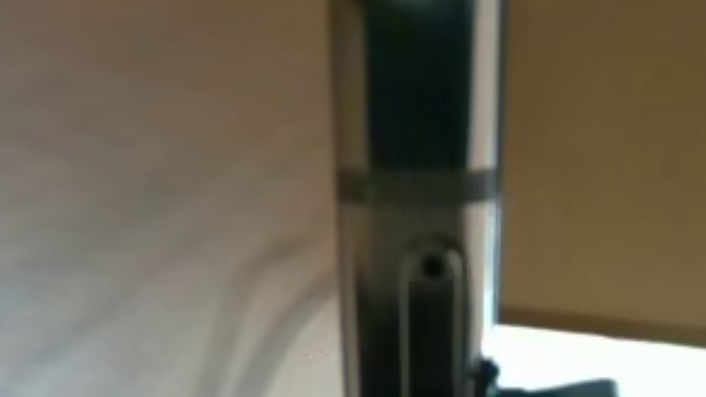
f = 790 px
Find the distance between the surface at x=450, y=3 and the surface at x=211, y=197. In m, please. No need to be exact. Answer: About 0.25 meters.
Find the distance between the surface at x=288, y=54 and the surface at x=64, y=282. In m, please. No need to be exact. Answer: About 0.18 meters.
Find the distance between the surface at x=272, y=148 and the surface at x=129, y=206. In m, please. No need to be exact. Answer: About 0.11 meters.
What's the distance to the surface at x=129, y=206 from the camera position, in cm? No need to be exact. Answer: About 25 centimeters.
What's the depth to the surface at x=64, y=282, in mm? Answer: I'd estimate 223 millimeters.
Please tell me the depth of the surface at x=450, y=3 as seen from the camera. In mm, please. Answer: The camera is 54 millimeters from the surface at x=450, y=3.
